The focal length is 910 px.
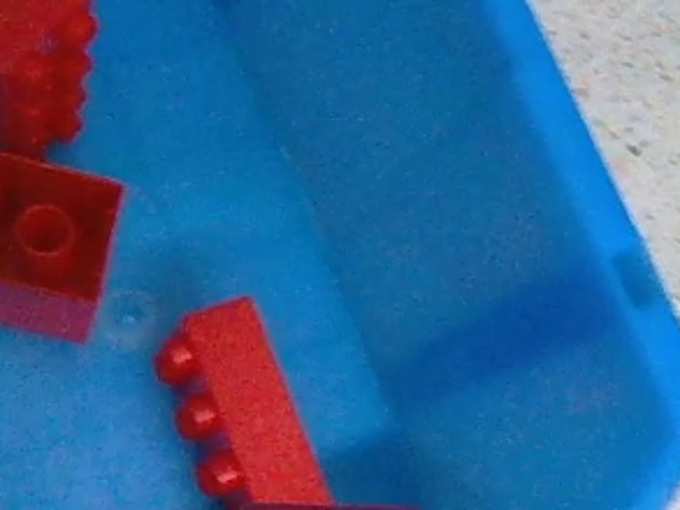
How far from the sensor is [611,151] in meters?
0.331

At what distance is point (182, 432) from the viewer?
232 mm

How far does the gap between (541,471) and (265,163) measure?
4.93 inches

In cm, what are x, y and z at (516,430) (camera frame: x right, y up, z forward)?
(4.1, -4.1, 21.1)

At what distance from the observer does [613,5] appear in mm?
353

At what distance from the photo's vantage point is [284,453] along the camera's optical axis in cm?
22.0

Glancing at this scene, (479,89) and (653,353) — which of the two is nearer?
(653,353)

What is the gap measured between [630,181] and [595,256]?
163mm

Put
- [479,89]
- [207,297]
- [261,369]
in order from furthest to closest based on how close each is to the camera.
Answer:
[207,297] > [261,369] > [479,89]

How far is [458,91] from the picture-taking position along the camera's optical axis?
0.201m

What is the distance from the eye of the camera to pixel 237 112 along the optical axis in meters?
0.280

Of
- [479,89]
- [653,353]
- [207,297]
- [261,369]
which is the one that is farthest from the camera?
[207,297]

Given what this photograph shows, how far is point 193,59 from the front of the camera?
0.280m

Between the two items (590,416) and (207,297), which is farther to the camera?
(207,297)

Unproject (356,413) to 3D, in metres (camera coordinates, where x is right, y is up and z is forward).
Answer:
(0.005, -0.047, 0.261)

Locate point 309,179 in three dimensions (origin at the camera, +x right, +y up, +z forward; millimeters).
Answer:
(-9, 21, 270)

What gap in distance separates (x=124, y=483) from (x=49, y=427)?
25mm

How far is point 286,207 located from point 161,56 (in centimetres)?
5.9

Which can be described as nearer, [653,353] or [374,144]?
[653,353]

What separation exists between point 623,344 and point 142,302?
0.133 m

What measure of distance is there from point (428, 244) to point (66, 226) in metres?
0.087

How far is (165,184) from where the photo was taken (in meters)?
0.265

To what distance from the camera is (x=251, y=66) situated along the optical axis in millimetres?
280
